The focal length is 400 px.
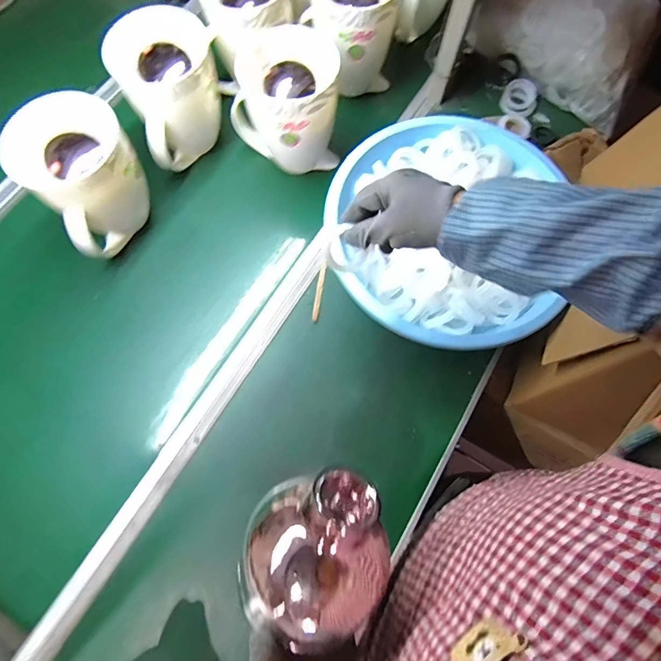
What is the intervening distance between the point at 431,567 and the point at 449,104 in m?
0.842

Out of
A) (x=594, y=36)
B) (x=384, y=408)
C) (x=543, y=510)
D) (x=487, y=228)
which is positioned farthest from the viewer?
(x=594, y=36)

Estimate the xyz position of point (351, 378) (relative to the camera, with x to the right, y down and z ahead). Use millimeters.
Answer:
(35, 78, 650)

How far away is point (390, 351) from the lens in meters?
0.659

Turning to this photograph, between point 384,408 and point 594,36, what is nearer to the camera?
point 384,408

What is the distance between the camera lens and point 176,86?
0.595 meters

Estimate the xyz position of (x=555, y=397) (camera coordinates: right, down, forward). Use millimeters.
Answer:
(330, 99, 585)

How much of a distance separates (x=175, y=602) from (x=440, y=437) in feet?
1.454

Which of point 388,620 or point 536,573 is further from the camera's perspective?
point 388,620

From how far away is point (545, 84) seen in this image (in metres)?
0.816

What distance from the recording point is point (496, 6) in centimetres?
74.0

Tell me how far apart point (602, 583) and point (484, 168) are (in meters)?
0.575

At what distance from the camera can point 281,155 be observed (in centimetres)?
70.9

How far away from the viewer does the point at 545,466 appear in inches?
30.17

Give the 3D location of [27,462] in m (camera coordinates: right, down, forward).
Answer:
(-0.492, 0.214, 0.646)

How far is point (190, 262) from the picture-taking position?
0.845 meters

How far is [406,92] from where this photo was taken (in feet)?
3.127

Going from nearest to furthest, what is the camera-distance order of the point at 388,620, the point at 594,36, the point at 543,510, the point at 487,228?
1. the point at 543,510
2. the point at 487,228
3. the point at 388,620
4. the point at 594,36

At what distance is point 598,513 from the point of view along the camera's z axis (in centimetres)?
25.7

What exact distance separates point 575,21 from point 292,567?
0.961 m

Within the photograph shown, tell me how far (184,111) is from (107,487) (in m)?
0.638

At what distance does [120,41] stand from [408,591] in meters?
0.812
